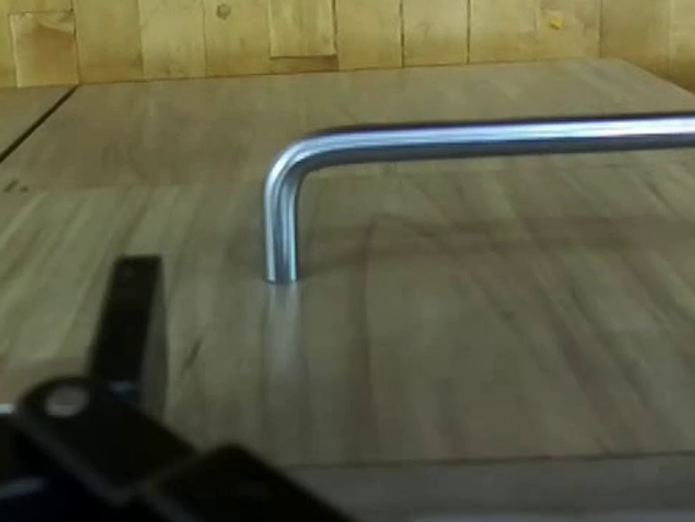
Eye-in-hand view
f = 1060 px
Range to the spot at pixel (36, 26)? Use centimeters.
89.9
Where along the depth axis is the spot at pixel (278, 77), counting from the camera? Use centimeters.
90.4
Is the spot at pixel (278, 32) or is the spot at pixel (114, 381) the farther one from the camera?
spot at pixel (278, 32)
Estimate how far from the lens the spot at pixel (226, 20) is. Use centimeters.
91.2
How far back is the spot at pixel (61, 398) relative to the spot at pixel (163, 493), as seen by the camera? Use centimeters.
2.1
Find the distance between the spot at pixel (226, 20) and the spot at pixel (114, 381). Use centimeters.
82.4
